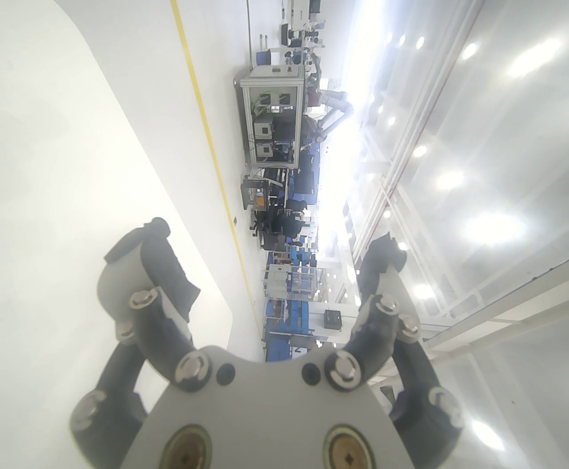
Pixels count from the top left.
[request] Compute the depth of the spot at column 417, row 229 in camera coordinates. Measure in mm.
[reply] The depth is 5558mm.
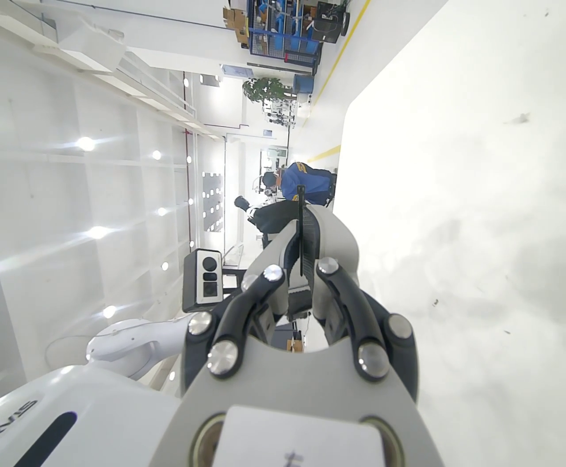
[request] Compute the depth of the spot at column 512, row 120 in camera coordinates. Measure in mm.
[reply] The depth is 176mm.
